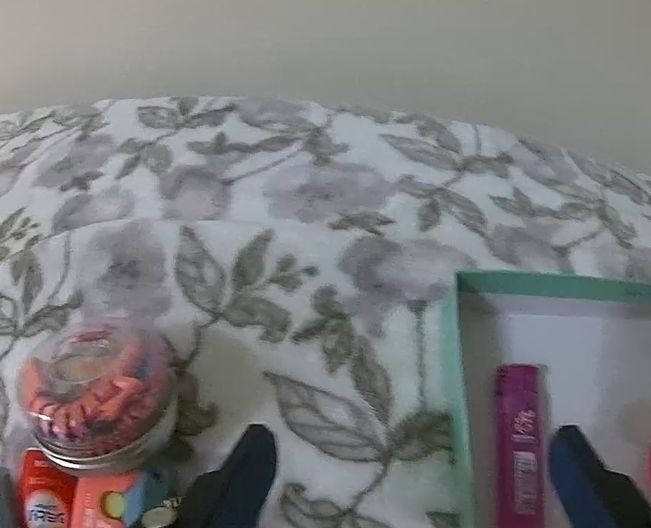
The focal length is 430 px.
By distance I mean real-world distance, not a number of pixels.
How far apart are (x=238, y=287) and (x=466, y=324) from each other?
0.372 ft

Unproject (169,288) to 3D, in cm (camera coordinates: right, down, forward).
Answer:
(-8.2, 1.1, 21.7)

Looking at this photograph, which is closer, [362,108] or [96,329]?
[96,329]

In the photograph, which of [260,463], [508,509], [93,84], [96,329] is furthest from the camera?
[93,84]

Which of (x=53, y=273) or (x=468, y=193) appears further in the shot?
(x=468, y=193)

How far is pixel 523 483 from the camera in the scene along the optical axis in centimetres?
13.8

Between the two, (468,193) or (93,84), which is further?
(93,84)

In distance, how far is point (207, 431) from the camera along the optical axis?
0.17 m

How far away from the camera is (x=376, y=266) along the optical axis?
0.721 feet

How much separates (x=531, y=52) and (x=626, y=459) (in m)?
0.28

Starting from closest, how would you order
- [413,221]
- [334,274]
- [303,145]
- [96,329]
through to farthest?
[96,329]
[334,274]
[413,221]
[303,145]

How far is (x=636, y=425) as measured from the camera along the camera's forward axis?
15.7 centimetres

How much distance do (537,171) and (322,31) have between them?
0.19 m

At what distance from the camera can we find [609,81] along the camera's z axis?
265 millimetres

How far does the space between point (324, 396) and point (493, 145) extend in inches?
8.80

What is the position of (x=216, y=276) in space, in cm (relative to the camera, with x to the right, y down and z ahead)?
(-5.7, 0.6, 22.0)

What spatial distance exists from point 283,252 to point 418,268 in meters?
0.07

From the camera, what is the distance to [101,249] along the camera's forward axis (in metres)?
0.23

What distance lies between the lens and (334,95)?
1.088ft

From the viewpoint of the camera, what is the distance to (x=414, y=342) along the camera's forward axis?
0.639 ft

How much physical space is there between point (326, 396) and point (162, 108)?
28.1 centimetres

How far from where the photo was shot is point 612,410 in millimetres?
164

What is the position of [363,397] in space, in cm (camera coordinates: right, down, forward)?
(1.5, 5.7, 17.8)
